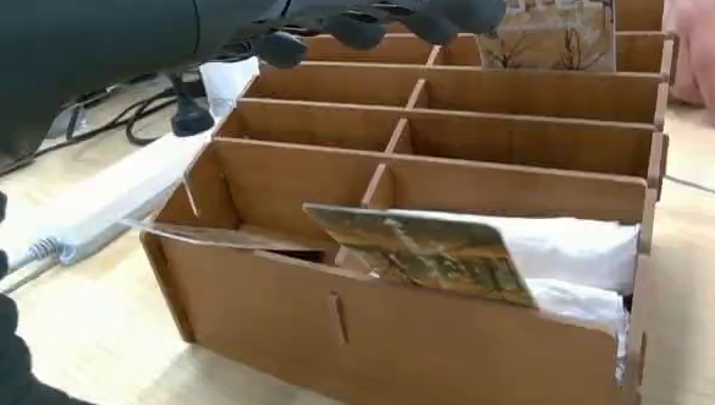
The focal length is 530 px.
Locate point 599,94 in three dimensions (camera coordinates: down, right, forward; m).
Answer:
(-0.044, 0.098, 0.207)

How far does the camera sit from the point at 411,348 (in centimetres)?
18.9

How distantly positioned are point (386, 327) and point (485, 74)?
0.117 meters

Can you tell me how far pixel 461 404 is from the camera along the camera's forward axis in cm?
19.2

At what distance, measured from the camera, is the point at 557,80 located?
0.212 metres

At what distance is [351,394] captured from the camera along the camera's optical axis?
0.225 metres

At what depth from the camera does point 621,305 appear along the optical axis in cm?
16.8

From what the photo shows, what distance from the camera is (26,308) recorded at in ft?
1.087

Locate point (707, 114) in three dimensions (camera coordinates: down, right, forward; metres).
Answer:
(-0.069, 0.273, 0.396)

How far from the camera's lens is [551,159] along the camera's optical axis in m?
0.209

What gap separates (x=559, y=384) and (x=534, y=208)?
0.063 metres

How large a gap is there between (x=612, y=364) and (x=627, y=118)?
10.5 centimetres

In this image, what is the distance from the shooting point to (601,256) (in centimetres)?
17.2

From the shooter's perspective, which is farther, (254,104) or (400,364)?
(254,104)

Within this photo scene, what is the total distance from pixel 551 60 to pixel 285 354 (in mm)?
169

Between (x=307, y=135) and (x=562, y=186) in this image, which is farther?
(x=307, y=135)
